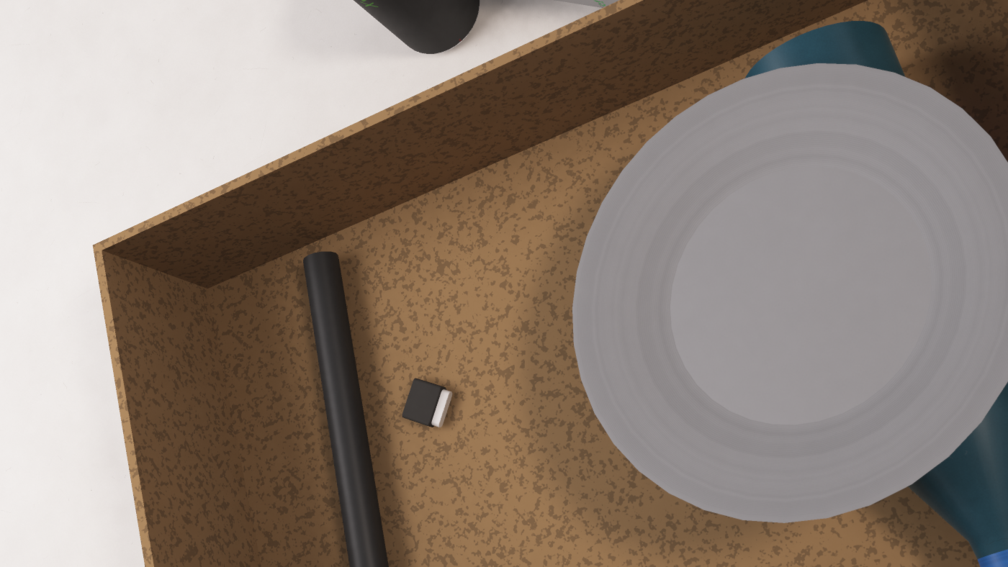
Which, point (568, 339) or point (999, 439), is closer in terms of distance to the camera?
point (999, 439)

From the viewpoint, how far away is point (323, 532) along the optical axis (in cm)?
87.0

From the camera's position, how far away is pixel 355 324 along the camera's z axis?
89.6 cm

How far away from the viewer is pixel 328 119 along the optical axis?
3.110 ft

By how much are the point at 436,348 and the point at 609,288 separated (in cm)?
17.6

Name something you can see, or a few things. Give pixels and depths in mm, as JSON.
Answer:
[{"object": "plug", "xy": [427, 403], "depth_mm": 850}]

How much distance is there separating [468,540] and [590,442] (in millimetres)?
103

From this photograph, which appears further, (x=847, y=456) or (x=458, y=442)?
(x=458, y=442)

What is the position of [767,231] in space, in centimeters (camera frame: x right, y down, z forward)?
(14.4, -2.9, 70.3)

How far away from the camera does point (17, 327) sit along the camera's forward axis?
3.355 feet

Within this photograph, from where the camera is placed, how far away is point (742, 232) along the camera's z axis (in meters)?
0.71

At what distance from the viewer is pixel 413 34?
887 mm

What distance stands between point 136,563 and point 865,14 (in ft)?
2.06

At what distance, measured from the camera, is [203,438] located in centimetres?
87.6

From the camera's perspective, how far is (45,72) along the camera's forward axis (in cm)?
107.3

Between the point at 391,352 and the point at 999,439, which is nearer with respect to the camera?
the point at 999,439

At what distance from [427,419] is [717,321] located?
232 millimetres

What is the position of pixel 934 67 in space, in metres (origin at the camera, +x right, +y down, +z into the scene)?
(0.260, -0.130, 0.776)
